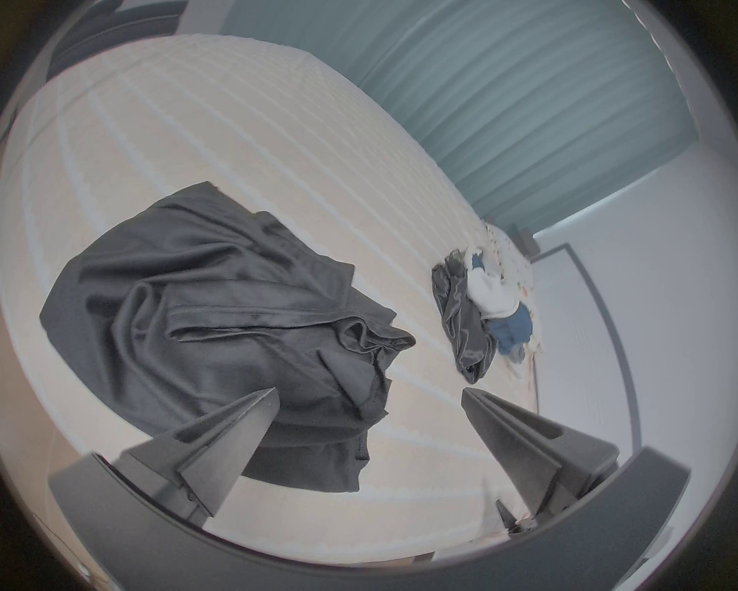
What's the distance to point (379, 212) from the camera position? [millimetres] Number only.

362

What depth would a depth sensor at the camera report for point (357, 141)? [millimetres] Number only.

438

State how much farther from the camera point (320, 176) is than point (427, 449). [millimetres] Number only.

60

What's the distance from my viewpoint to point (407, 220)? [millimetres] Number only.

425

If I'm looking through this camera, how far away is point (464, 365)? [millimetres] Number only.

341

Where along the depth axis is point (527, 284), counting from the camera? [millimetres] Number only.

869

